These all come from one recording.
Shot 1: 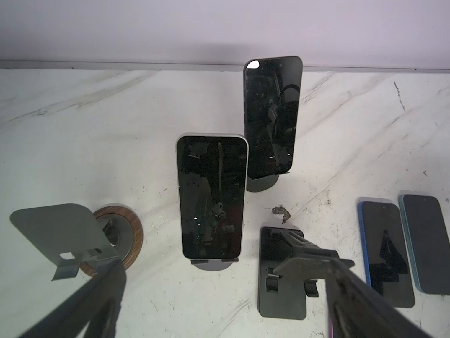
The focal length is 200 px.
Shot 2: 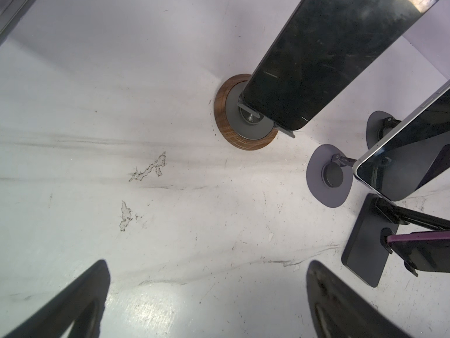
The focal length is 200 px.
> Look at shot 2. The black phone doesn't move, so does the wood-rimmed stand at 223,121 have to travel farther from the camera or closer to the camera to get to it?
closer
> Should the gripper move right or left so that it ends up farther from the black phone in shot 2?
left
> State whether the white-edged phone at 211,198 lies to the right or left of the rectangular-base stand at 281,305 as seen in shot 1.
left
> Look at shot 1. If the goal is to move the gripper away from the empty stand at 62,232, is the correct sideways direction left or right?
right
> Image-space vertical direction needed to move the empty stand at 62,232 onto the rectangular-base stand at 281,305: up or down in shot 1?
down
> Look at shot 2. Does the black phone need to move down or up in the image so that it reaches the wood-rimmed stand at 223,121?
down
